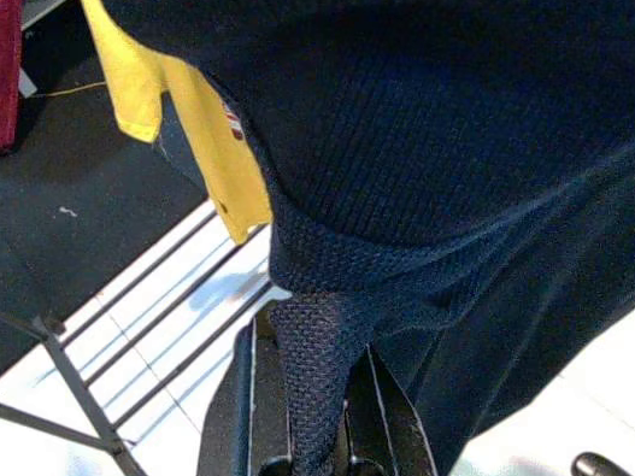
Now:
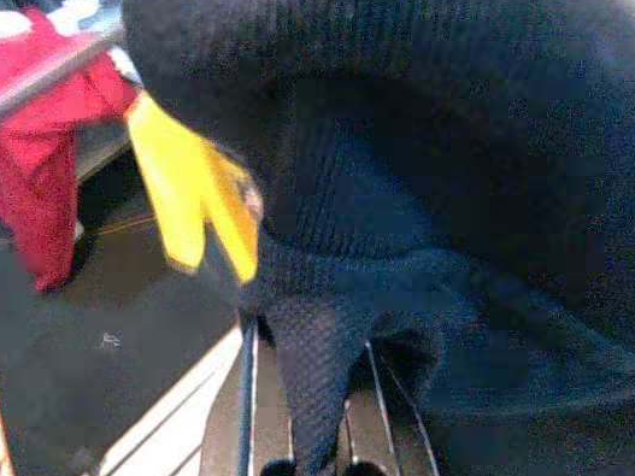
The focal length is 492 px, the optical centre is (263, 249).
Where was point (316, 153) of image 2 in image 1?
moved
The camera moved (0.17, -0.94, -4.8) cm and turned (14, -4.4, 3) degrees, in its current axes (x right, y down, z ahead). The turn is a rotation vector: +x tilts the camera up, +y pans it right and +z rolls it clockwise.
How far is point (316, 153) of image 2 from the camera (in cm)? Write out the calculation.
Same point in image 1: it moved, so can't triangulate
Estimated depth ≈ 6.3 cm
